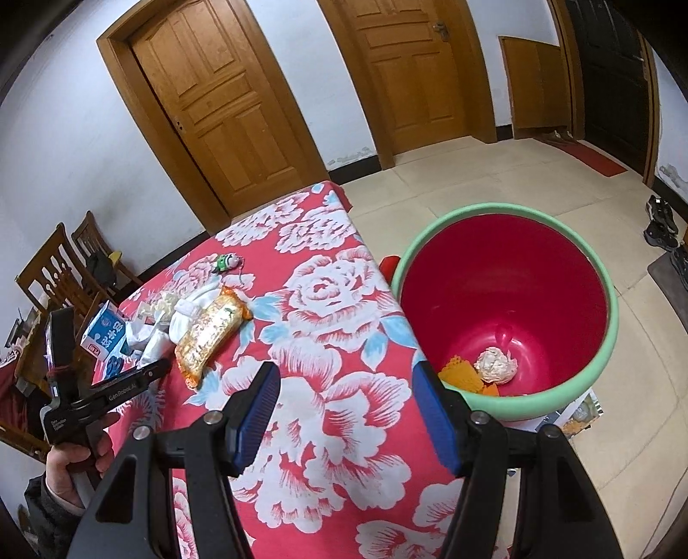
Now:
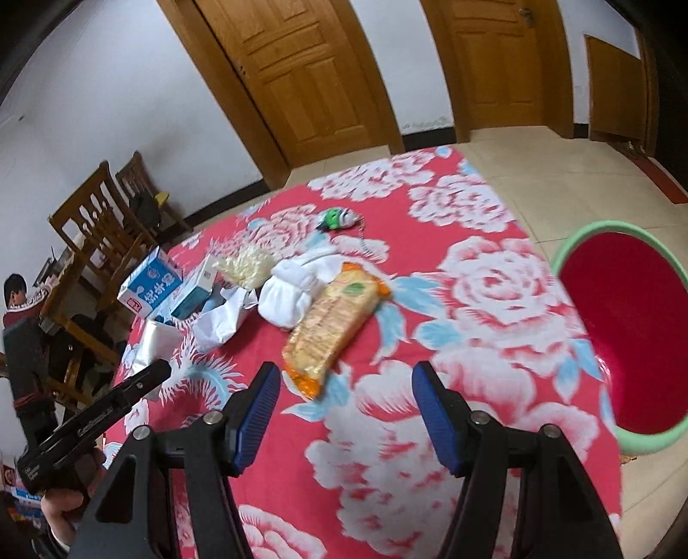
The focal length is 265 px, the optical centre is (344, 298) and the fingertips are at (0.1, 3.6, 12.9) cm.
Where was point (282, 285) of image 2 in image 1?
[181, 317]
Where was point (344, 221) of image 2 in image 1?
[228, 263]
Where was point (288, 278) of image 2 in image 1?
[183, 311]
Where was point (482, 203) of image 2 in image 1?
[331, 226]
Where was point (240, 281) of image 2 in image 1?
[158, 319]
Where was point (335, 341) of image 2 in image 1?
[209, 348]
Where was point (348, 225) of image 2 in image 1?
[232, 266]
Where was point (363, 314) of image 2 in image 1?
[232, 327]
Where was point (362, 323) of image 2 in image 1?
[231, 334]
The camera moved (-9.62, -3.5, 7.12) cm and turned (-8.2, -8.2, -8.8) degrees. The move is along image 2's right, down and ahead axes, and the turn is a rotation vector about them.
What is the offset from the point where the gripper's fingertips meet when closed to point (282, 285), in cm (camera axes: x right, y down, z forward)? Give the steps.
In image 1: (181, 317)
Lens distortion: too large to triangulate
Depth by eye ≈ 21.4 cm
Right of the camera ≈ -5.2 cm
Down from the camera ≈ -1.1 cm
From the fingertips = (right, down, depth) - fingertips = (-5.2, -1.1, 21.4) - (0.1, 3.6, 12.9) = (-5.3, -4.7, 8.5) cm
Between the fingers? no
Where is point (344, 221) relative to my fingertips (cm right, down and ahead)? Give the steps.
In image 1: (228, 263)
Lens distortion: too large to triangulate
Depth by eye ≈ 26.9 cm
Right of the camera ≈ -0.1 cm
Down from the camera ≈ -8.1 cm
From the fingertips = (right, down, depth) - fingertips = (-0.1, -8.1, 26.9) - (0.1, 3.6, 12.9) = (-0.2, -11.7, 14.0) cm
Between the fingers? no
